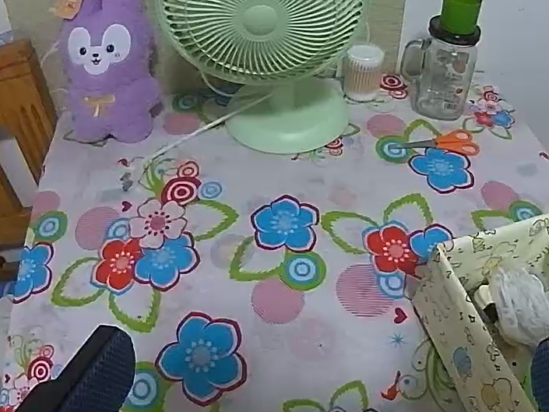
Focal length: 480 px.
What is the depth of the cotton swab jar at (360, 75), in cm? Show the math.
Physical span ≈ 7.6 cm
Edge pixels: (359, 93), (364, 43)
Span in pixels = √((364 - 359)² + (93 - 43)²) = 50 px
Depth = focal length · physical span / span in pixels = 480 · 7.6 / 50 = 73.0 cm
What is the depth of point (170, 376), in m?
0.403
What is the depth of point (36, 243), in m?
0.496
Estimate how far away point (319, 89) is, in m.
0.691
